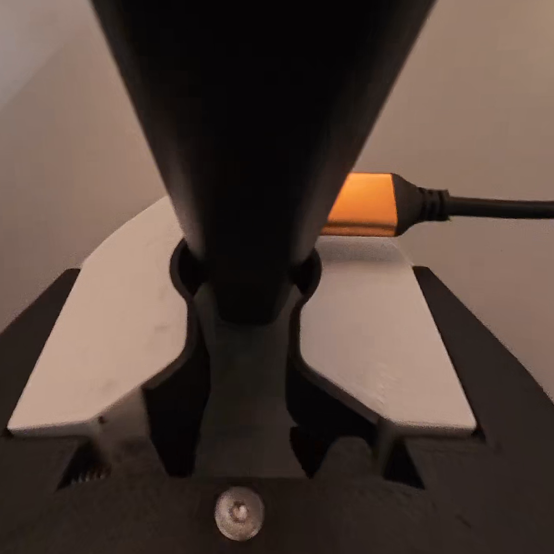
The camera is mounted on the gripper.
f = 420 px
How much farther from the viewer is the surface at 71,175 than the surface at 179,182 in millimeters? Tell me briefly. -> Measured from the camera, the surface at 71,175 sits behind the surface at 179,182 by 106 millimetres.
How much farther from the viewer is the surface at 87,276 than the surface at 20,398 in millimeters? Tell me briefly. -> Measured from the camera, the surface at 87,276 sits behind the surface at 20,398 by 22 millimetres.
How much farther from the viewer is the surface at 434,32 than the surface at 67,259 in millimeters? Tell me briefly. -> Measured from the camera, the surface at 434,32 sits behind the surface at 67,259 by 41 millimetres.
